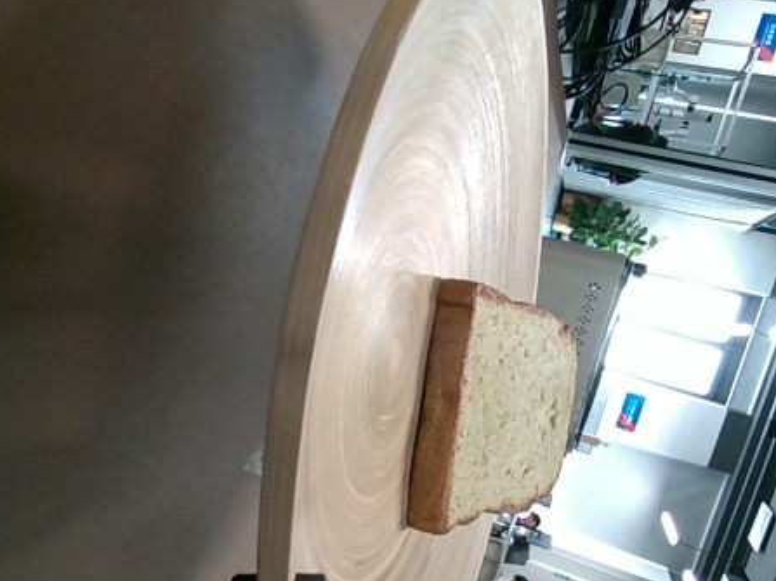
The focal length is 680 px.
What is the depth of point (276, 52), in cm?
27.6
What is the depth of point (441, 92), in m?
0.223
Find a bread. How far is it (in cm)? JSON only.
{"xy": [502, 356], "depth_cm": 28.5}
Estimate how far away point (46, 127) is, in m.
0.180
